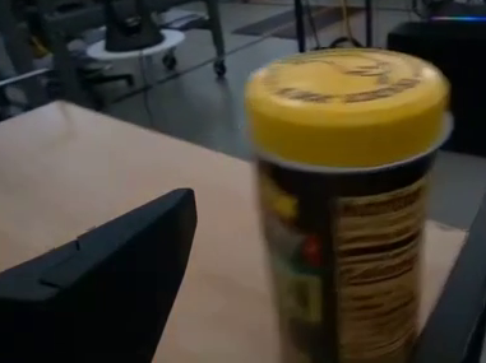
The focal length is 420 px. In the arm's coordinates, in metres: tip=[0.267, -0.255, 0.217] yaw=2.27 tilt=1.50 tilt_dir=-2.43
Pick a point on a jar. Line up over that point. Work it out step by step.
Jar: pixel (346, 198)
Going straight down, the gripper lands at: (343, 205)
Gap right in the picture ~ 0.000 m
Gap up in the picture ~ -0.013 m
Picture right, in the arm's axes = (cos(yaw), sin(yaw)) = (cos(2.27), sin(2.27)) = (-0.644, 0.765)
Picture up, in the arm's axes = (-sin(yaw), cos(yaw)) = (-0.765, -0.644)
Move = gap right * picture right + gap up * picture up = 0.000 * (-0.644, 0.765) + (-0.013) * (-0.765, -0.644) = (0.010, 0.008) m
New position = tip + move = (0.267, -0.255) + (0.010, 0.008) = (0.277, -0.247) m
Distance to move = sqrt(0.010**2 + 0.008**2) = 0.013 m
Lined up before moving (within 0.02 m)? 0.013 < 0.02, so yes
